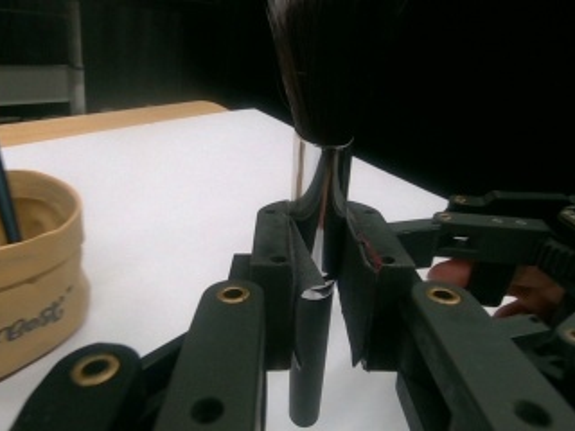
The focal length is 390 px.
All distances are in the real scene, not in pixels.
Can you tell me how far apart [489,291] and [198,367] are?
0.588 ft

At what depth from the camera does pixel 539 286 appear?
7.67 inches

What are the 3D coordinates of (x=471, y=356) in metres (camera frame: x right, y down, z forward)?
(0.026, 0.020, 0.056)

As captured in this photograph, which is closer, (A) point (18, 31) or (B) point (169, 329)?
(B) point (169, 329)

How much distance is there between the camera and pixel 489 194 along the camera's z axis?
20.0 cm

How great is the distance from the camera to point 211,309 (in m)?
0.066

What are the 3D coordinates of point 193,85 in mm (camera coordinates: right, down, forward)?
(-361, -498, 1479)

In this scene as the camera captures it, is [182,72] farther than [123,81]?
No

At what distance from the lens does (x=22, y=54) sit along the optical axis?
1.436 metres

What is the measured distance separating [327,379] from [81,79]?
1724 mm

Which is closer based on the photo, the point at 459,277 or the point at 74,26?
the point at 459,277

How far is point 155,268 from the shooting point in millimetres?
273

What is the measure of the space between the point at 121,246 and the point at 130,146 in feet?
0.579

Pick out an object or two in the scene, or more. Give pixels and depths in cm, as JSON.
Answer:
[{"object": "black makeup brush", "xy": [318, 223], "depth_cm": 8.8}]

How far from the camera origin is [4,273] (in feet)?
0.514

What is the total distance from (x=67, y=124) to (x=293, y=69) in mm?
492

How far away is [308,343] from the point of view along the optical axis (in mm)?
94

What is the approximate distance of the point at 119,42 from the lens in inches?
75.37
